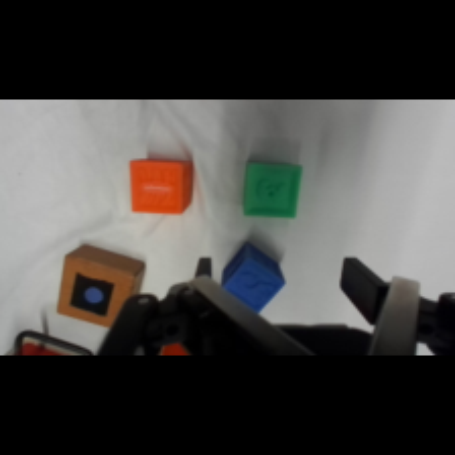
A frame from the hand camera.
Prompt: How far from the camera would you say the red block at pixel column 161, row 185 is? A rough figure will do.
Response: about 26 cm

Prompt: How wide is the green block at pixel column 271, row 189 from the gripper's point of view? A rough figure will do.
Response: about 6 cm

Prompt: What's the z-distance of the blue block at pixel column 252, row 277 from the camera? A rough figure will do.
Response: about 28 cm

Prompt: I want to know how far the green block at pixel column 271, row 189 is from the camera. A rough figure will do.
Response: about 26 cm

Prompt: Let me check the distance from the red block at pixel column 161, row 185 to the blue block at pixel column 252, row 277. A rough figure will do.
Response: about 14 cm

